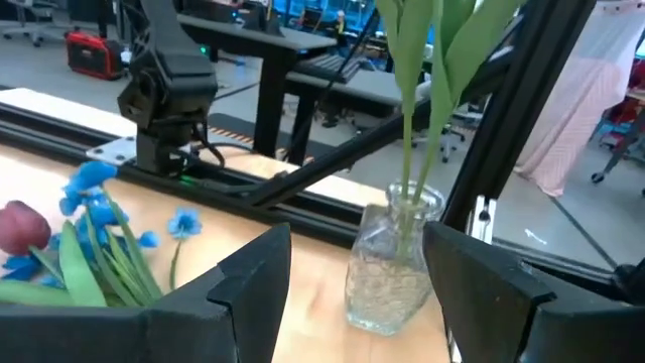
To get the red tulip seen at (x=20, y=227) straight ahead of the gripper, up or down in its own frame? Down.
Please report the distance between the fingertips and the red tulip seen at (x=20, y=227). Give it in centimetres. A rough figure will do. Approx. 29 centimetres.
